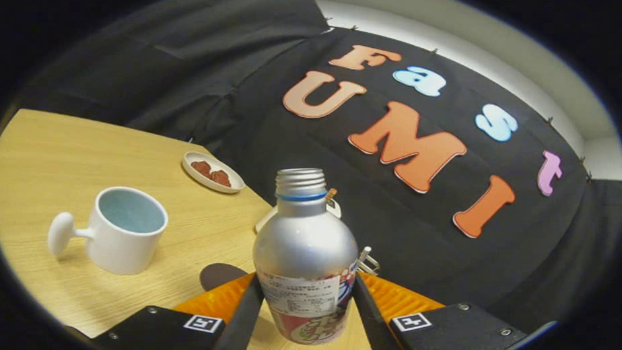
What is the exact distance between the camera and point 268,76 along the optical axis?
2.394 ft

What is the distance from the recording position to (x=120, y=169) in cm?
27.6

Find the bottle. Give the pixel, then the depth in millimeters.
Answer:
(305, 254), 102 millimeters

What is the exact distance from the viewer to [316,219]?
113mm

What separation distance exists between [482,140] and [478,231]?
12.20 inches

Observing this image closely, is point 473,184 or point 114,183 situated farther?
point 473,184

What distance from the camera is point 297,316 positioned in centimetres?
10.6

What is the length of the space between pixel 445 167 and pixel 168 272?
666mm

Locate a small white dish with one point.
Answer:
(213, 171)

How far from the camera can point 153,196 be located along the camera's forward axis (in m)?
0.304

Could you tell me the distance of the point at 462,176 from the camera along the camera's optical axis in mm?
517

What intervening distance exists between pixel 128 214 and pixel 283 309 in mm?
194

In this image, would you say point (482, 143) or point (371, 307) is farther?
point (482, 143)

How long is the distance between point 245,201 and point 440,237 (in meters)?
0.551

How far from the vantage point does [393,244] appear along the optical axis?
566 millimetres

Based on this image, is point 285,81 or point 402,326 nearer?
point 402,326

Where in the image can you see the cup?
(124, 230)

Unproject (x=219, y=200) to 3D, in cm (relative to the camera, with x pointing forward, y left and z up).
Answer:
(47.0, 20.8, -6.3)

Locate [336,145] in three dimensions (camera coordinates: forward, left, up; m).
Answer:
(0.651, -0.075, 0.101)

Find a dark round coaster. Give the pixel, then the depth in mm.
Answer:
[220,274], 264 mm

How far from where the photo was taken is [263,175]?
28.43 inches
